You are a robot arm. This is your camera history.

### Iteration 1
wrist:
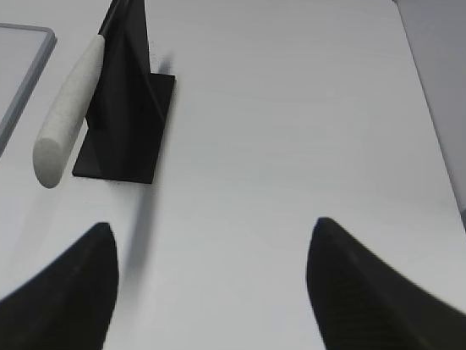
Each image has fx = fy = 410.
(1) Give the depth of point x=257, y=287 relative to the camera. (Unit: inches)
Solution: 14.5 inches

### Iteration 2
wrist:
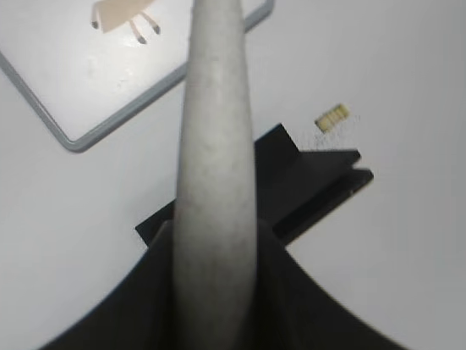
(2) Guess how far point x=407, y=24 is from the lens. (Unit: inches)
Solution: 15.1 inches
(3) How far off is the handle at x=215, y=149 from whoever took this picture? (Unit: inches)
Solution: 3.6 inches
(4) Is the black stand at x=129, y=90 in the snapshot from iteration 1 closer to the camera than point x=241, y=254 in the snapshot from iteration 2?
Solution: no

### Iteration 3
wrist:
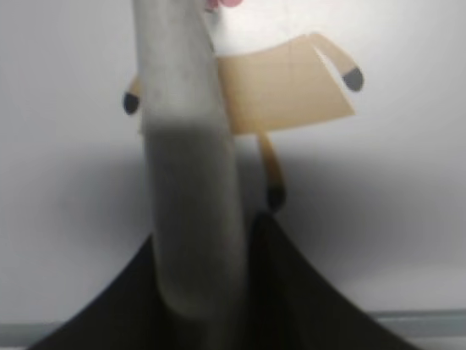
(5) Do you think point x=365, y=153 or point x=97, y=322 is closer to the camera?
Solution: point x=97, y=322
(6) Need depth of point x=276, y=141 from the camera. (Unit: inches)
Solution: 4.6 inches
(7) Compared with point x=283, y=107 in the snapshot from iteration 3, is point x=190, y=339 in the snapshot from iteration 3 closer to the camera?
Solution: yes
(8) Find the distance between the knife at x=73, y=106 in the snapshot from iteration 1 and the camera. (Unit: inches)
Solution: 10.8 inches
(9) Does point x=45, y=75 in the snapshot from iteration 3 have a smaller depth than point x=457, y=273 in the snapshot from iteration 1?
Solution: yes
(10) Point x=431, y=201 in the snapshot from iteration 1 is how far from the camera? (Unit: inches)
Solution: 17.2 inches
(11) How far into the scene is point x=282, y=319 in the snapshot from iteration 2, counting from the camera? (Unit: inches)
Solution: 2.9 inches
